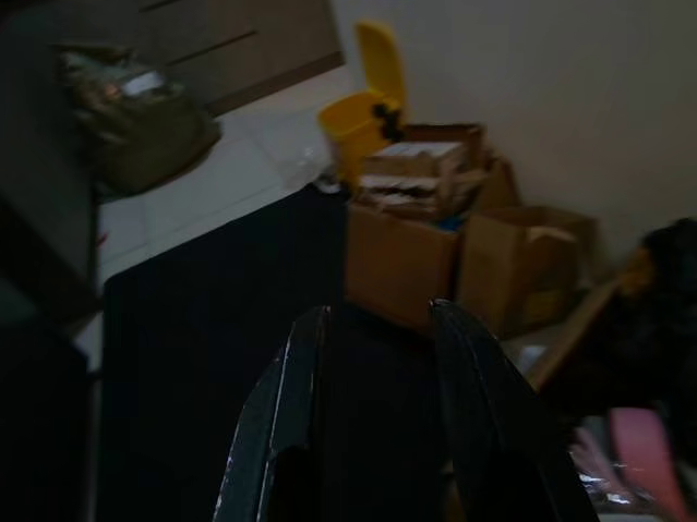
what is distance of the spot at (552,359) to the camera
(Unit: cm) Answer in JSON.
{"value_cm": 55.6}

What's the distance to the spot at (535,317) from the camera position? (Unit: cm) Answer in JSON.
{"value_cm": 82.5}

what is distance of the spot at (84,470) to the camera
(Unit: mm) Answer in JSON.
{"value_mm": 989}

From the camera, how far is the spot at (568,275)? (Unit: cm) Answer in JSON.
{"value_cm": 82.1}

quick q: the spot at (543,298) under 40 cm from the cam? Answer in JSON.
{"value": false}

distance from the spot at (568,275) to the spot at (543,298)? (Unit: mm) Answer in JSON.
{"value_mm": 65}

